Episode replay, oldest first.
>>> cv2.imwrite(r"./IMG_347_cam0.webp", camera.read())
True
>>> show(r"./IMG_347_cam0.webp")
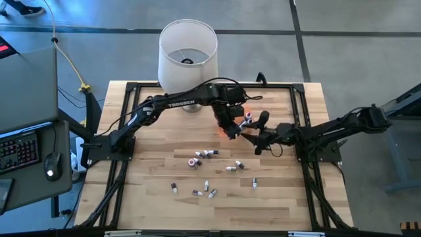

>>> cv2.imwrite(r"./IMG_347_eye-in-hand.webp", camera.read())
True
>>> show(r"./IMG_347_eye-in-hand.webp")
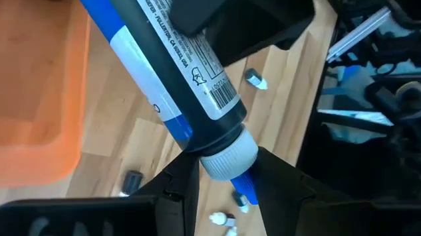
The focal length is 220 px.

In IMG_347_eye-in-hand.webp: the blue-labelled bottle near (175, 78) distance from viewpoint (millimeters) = 77
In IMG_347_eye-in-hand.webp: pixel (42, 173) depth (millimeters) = 199
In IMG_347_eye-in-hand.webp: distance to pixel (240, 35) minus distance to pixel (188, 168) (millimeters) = 38
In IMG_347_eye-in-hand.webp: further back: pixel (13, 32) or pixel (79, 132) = pixel (79, 132)
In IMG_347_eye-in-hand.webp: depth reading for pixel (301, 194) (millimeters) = 62
